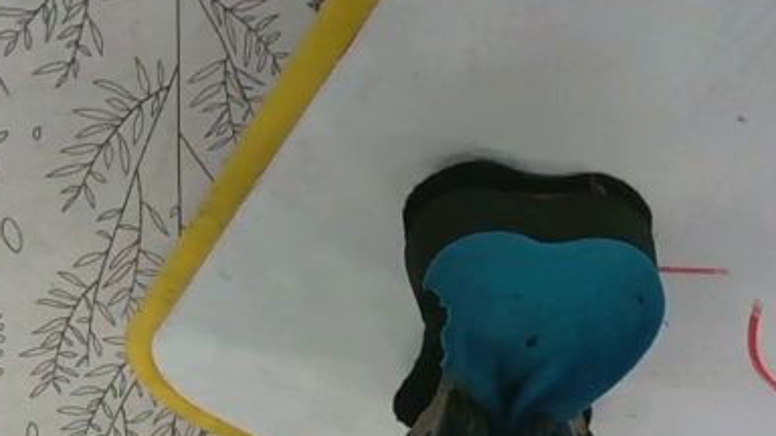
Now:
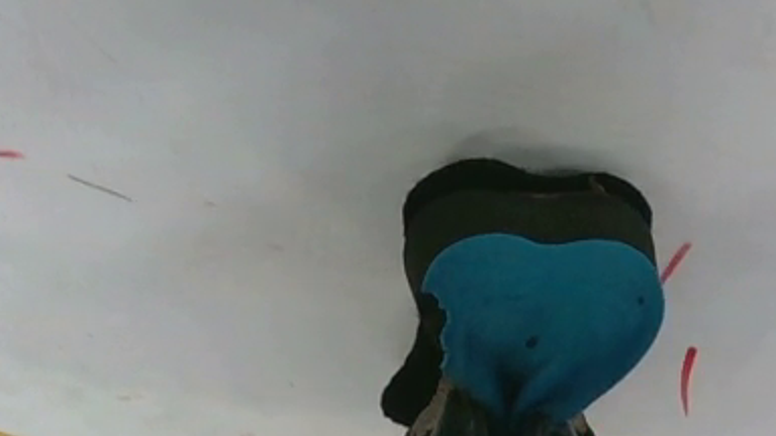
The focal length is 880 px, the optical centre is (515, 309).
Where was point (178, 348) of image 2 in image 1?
out of view
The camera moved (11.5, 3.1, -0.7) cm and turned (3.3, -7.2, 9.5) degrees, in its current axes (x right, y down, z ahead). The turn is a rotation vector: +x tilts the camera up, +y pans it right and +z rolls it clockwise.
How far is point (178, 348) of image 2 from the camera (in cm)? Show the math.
Same point in image 1: out of view, so can't triangulate
Depth ≈ 18.9 cm
